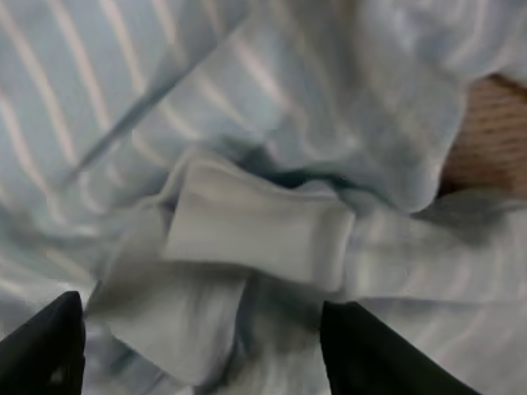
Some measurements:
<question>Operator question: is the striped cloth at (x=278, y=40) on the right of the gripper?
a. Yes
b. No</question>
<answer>a.</answer>
